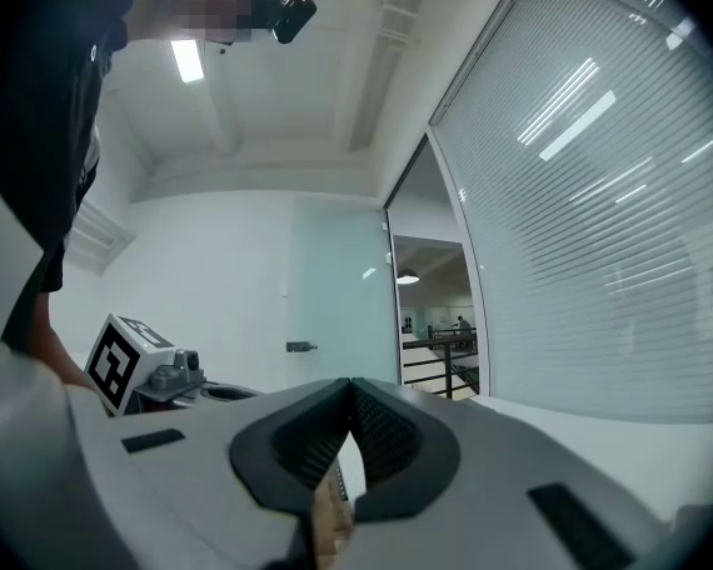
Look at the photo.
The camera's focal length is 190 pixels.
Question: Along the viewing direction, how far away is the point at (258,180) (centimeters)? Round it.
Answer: About 163 centimeters

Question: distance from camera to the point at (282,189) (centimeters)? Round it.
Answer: About 166 centimeters

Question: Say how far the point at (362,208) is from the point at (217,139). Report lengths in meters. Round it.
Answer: About 1.78 meters

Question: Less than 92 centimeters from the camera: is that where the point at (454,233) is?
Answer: No

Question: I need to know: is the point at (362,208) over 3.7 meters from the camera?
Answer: No

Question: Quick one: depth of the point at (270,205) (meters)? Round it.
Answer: About 1.55 meters

